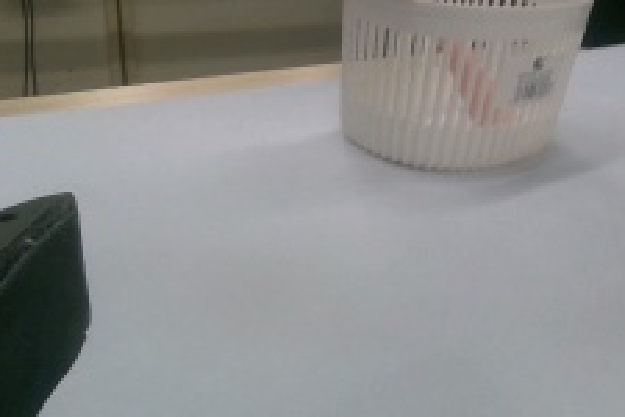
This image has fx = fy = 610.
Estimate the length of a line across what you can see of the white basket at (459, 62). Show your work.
True size ≈ 13.7 cm
Edge pixels: (343, 62), (573, 62)
Size in the image = 573 - 343 = 230 px
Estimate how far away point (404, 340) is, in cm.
23.5
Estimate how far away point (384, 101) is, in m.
0.356
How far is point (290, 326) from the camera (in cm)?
23.8
